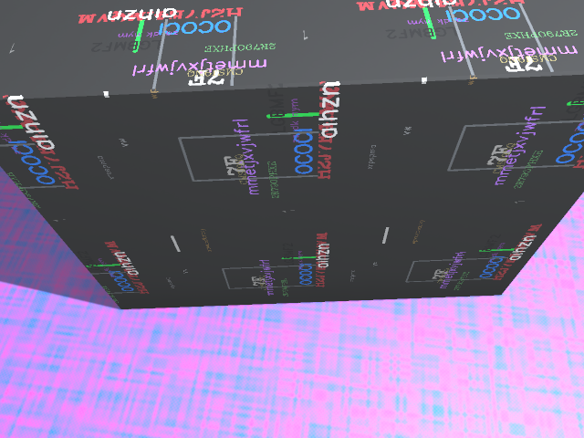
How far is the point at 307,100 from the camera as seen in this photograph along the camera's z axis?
14.6cm

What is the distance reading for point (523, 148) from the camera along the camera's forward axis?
0.17 meters

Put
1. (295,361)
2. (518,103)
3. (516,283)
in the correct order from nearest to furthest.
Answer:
1. (518,103)
2. (295,361)
3. (516,283)

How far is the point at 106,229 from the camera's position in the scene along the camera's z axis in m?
0.20

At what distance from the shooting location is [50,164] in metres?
0.17

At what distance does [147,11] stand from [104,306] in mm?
175

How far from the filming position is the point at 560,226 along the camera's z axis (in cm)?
29.5

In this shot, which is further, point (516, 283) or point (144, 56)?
point (516, 283)

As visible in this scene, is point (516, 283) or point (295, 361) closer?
point (295, 361)

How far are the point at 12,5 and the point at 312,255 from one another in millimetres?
152

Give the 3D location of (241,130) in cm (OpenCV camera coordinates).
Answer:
(-1.6, -2.8, 15.6)

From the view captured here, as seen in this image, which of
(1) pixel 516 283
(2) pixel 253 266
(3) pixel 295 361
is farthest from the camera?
(1) pixel 516 283

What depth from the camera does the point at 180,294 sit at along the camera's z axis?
0.850ft

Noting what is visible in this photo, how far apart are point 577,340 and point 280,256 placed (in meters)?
0.17

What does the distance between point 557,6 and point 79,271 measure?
0.884 ft

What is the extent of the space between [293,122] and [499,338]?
7.07 inches

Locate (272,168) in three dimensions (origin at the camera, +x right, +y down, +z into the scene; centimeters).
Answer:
(-0.7, -1.8, 17.2)

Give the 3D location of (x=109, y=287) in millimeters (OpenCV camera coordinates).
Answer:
(-94, 36, 250)

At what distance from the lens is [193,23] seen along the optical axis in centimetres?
15.8

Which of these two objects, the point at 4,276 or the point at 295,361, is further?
the point at 4,276

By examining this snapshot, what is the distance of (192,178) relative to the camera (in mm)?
176

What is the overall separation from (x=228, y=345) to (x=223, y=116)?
0.493ft

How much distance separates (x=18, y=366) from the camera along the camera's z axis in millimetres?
259
